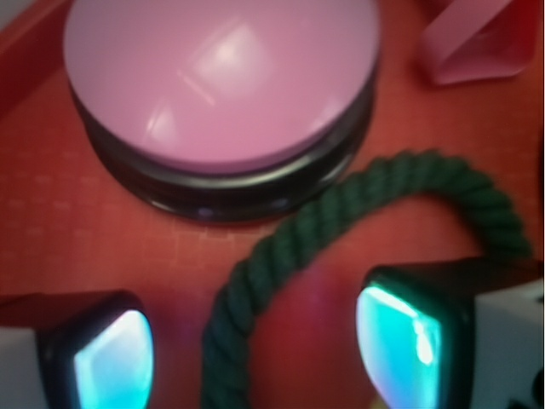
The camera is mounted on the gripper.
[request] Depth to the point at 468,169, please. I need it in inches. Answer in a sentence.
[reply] From the lens, the point at 468,169 is about 3.1 inches away.
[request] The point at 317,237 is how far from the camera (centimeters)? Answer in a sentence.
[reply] Along the camera's viewing axis, the point at 317,237 is 7.9 centimeters out.
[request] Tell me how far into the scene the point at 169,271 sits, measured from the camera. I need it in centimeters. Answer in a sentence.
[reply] The point at 169,271 has a depth from the camera of 8.3 centimeters.
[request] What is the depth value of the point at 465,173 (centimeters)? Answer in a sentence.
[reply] Measured from the camera, the point at 465,173 is 7.9 centimeters away.
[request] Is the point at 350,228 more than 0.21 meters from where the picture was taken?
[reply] no
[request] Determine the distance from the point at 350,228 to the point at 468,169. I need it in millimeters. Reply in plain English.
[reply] Straight-line distance, the point at 350,228 to the point at 468,169: 39 millimeters.
